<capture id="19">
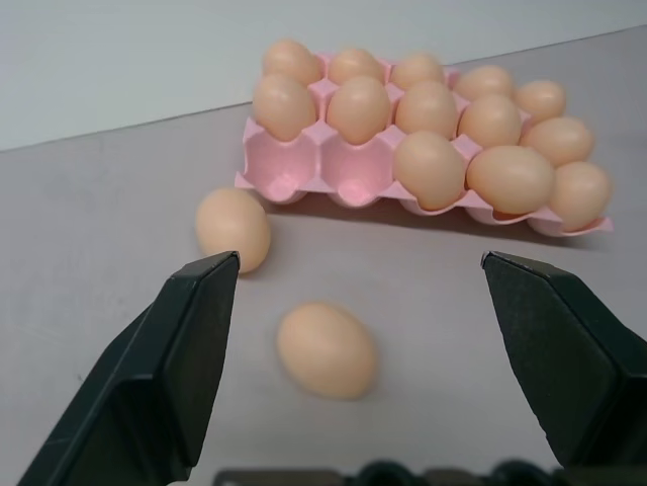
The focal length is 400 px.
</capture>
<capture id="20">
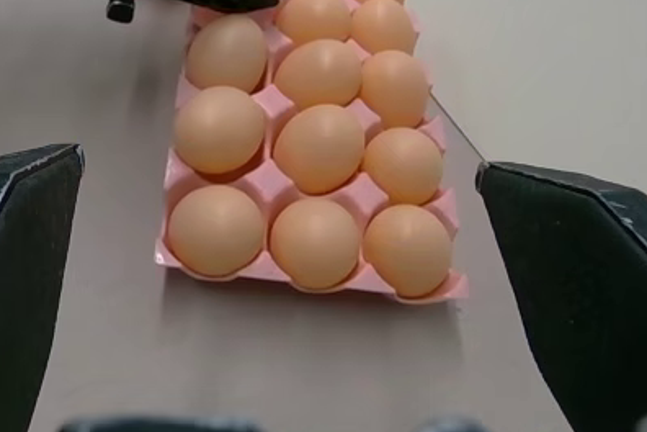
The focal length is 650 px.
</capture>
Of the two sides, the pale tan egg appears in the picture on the left.
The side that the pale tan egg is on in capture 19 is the right.
